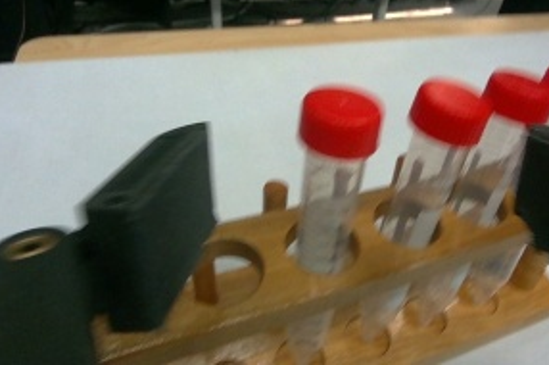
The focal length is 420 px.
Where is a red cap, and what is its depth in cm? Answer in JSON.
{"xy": [342, 114], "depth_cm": 10.2}
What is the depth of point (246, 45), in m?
0.457
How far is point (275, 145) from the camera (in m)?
0.299
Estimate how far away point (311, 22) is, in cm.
204.7
